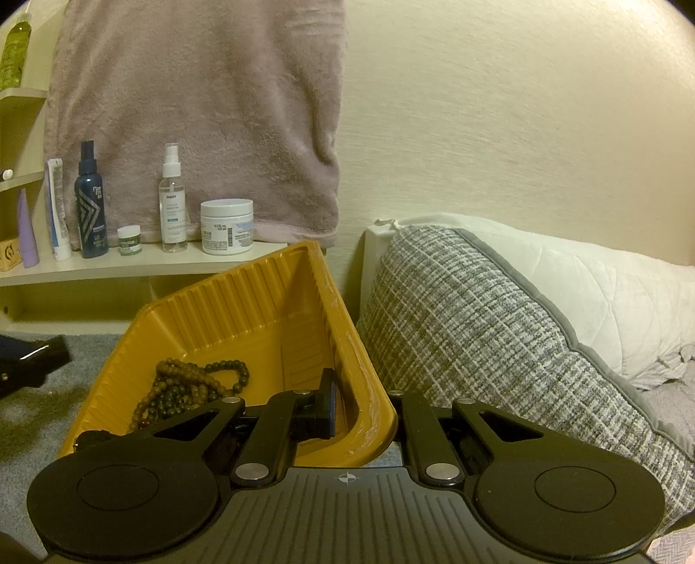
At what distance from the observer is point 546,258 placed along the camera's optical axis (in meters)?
0.369

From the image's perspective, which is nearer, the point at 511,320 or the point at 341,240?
the point at 511,320

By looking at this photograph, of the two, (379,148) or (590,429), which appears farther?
(379,148)

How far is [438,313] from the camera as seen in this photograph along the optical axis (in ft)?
0.815

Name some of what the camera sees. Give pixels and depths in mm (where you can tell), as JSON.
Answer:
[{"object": "clear spray bottle", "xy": [173, 204]}, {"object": "dark blue bottle", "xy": [90, 208], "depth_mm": 293}, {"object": "shelf", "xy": [143, 263], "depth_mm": 307}, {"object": "white jar", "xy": [227, 226], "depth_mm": 326}]

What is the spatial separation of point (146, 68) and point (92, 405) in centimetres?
37.8

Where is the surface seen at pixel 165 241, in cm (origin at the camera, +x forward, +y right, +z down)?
(33.4, -21.4, -6.7)

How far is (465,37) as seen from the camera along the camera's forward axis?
0.365m

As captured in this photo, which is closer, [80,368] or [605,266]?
[80,368]

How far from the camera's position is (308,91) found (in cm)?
32.7

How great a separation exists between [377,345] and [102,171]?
0.403 metres

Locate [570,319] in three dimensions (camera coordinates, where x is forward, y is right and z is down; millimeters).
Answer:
(359, 297, 28)

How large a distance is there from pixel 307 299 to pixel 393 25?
1.351ft

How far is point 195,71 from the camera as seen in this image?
28.7cm

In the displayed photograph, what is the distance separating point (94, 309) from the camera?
381mm

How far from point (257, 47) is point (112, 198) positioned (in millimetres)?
263

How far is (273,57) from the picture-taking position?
302mm

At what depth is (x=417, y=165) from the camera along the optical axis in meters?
0.449
